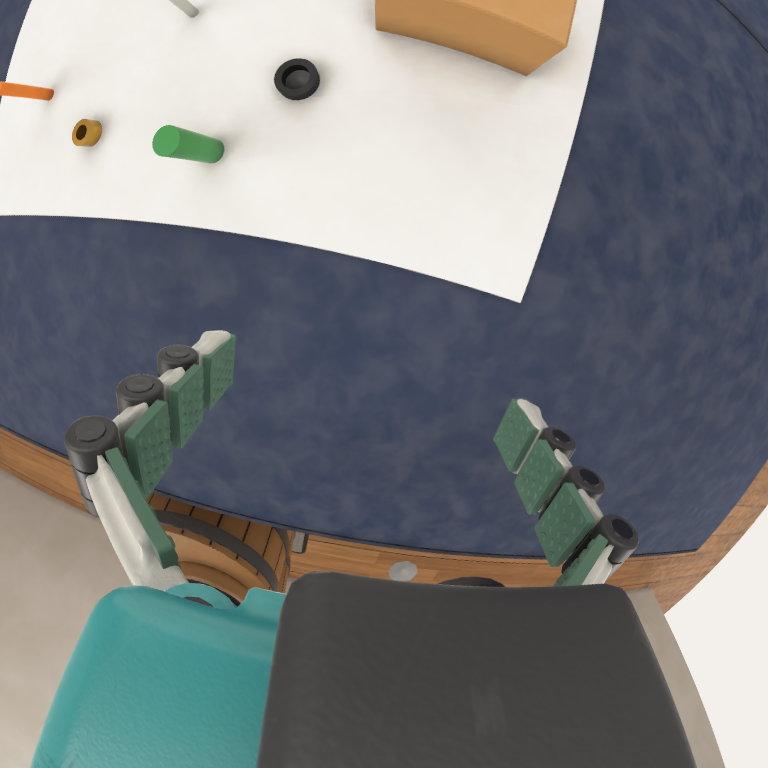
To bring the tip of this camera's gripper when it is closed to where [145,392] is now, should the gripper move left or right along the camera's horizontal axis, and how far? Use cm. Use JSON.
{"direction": "left", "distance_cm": 6.2}

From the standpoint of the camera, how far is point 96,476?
0.213 feet

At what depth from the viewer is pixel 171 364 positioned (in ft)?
0.344

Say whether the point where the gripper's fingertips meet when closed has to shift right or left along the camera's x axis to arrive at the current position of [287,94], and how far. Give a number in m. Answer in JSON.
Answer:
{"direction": "left", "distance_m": 0.081}

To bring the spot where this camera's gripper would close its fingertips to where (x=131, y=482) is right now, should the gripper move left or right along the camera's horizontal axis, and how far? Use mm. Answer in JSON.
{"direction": "left", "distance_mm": 48}

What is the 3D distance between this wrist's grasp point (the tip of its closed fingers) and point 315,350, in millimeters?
250

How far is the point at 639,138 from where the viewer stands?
0.885 ft

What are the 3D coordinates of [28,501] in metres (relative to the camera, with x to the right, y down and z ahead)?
(-2.253, 0.745, 1.475)

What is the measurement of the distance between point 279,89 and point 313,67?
0.036m

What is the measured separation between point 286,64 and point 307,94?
3.8 cm

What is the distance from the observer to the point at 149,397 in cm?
8.7

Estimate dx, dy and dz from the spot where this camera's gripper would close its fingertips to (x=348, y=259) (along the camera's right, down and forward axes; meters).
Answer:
(-0.030, -0.123, 0.193)

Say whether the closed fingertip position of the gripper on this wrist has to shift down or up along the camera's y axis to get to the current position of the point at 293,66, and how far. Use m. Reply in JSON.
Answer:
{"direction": "up", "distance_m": 0.288}

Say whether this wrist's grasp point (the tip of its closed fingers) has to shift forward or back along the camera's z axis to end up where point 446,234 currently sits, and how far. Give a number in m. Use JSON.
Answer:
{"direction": "forward", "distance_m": 0.179}

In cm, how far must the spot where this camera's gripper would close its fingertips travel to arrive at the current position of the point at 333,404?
27.4

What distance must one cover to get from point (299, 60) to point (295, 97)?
1.49 inches

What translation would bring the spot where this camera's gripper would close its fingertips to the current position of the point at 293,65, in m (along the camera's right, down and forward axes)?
(-0.076, -0.286, 0.086)

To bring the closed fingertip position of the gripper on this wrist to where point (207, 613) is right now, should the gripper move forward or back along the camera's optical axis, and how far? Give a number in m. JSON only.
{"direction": "back", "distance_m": 0.115}

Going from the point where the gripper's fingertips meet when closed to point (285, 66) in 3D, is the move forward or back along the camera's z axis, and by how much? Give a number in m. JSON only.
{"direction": "forward", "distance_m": 0.085}

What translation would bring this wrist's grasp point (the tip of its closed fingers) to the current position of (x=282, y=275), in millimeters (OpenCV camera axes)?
(-97, -111, 199)
